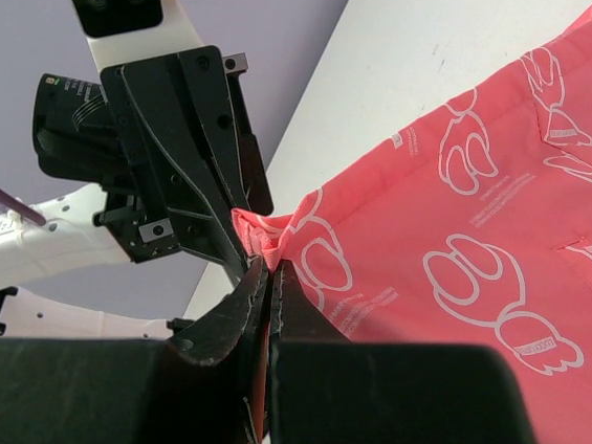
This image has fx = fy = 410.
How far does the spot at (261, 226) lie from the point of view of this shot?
6.7 in.
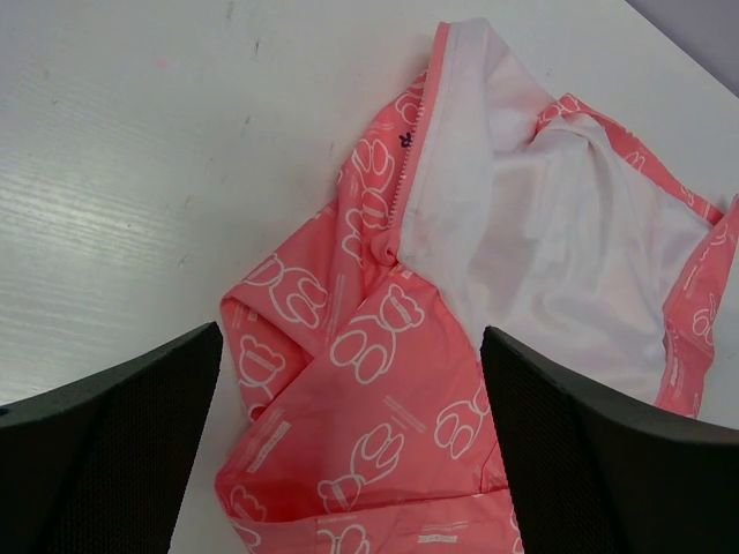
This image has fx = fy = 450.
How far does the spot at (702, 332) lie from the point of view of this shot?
20.1 in.
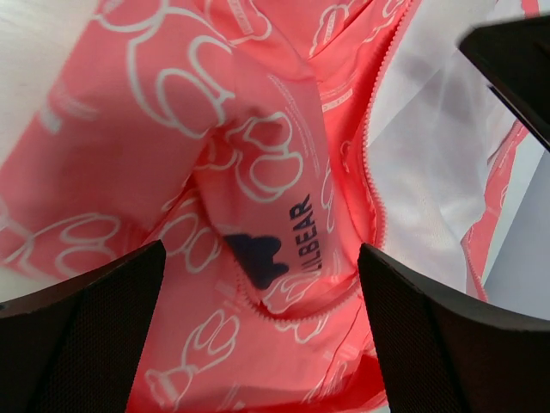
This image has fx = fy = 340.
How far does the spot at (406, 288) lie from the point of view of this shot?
3.7 in.
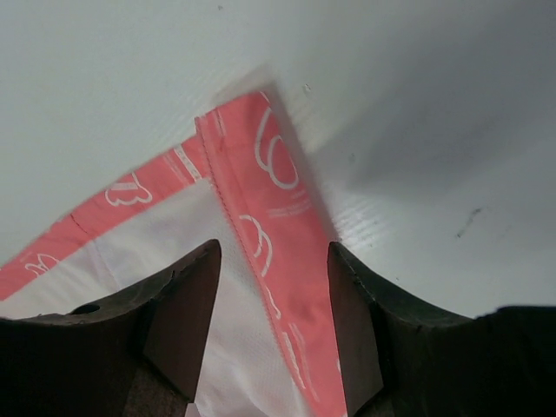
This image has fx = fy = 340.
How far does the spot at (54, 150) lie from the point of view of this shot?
8.2 in.
